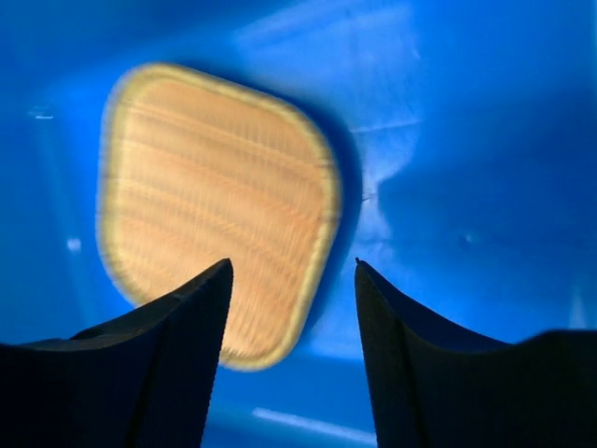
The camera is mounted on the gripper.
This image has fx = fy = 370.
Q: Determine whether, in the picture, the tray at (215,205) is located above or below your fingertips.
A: above
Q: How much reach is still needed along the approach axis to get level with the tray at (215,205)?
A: about 8.6 cm
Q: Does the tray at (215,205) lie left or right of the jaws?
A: left
